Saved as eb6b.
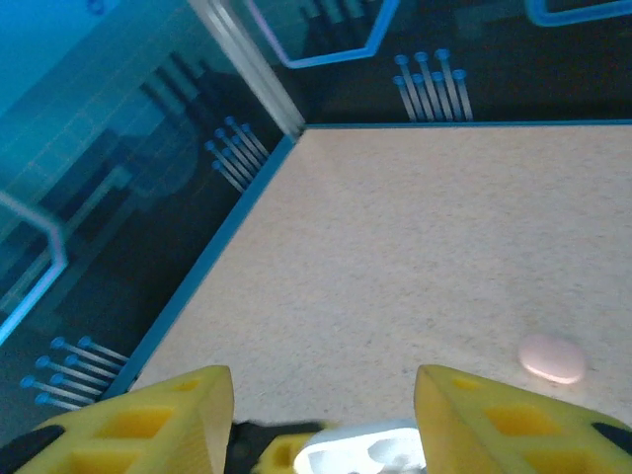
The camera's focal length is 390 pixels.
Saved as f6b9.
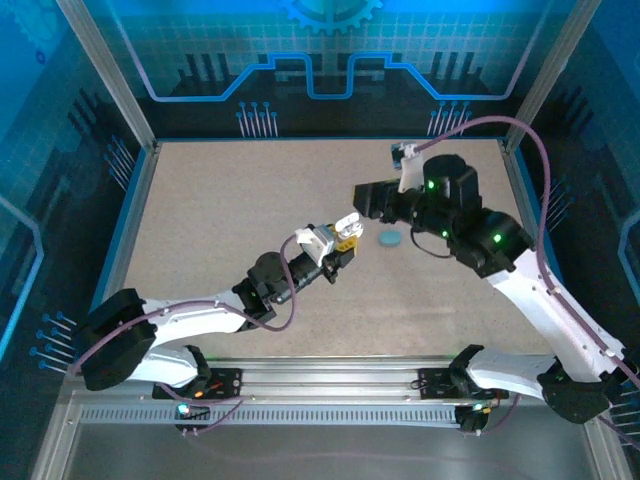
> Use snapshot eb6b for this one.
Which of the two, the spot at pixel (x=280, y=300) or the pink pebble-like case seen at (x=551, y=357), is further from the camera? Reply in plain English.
That would be the spot at pixel (x=280, y=300).
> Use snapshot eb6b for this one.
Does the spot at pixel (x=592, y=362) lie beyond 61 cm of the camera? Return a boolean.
False
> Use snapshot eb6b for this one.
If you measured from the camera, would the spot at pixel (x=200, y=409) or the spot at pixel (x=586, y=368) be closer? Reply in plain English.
The closer one is the spot at pixel (x=200, y=409).
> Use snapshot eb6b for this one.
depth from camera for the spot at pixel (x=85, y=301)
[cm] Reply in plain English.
That's 69.3 cm.
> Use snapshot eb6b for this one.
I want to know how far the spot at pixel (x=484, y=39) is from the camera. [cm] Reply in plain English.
Around 55.0 cm.
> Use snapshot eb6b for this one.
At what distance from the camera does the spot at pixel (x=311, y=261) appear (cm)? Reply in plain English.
Estimated at 66.2 cm.
